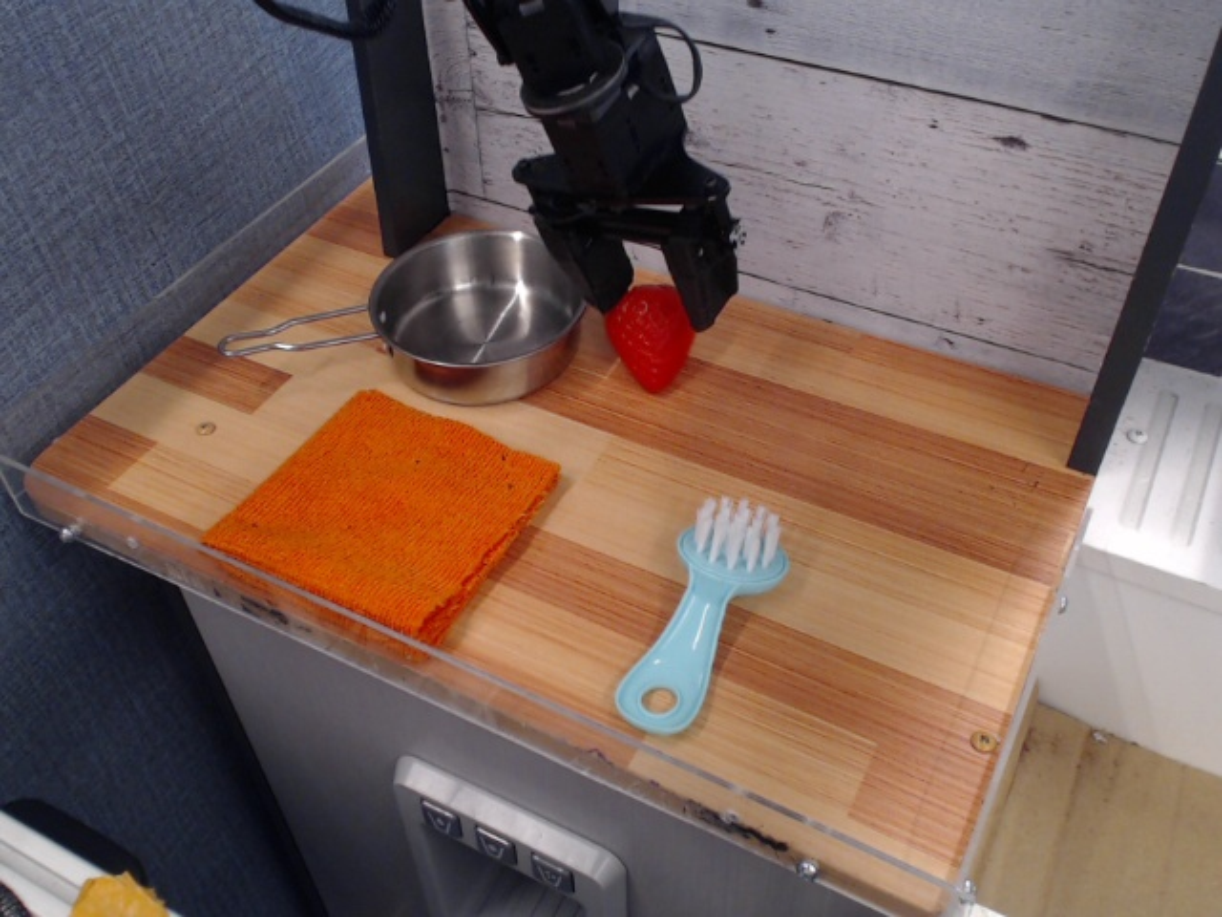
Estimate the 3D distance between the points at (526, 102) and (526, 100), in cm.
0.1
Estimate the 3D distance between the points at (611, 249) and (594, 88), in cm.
10.2
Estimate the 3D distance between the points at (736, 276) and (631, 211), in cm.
4.9
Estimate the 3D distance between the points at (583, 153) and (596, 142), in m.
0.011
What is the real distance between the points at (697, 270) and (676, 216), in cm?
2.4
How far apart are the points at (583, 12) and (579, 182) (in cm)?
6.8
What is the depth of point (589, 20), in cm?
39.5
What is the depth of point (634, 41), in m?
0.418
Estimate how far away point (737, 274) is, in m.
0.464
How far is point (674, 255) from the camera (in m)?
0.436
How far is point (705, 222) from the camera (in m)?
0.432
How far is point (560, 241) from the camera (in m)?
0.474
